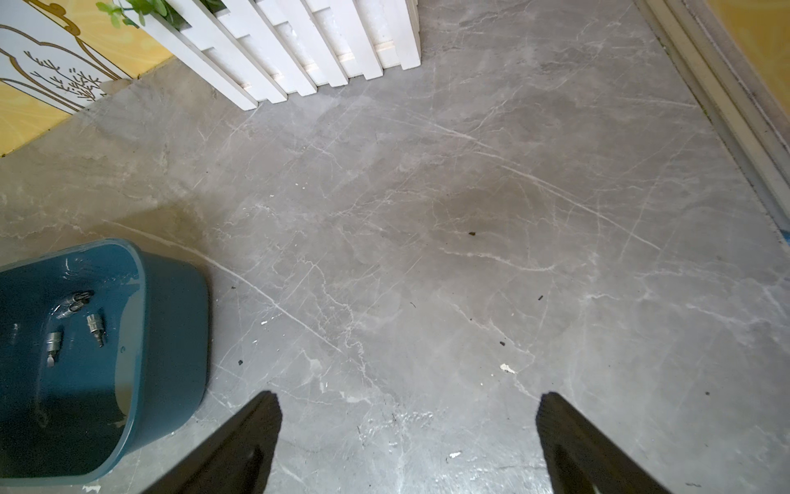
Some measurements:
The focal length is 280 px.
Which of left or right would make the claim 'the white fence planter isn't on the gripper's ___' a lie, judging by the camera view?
Left.
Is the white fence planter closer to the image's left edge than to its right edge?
Yes.
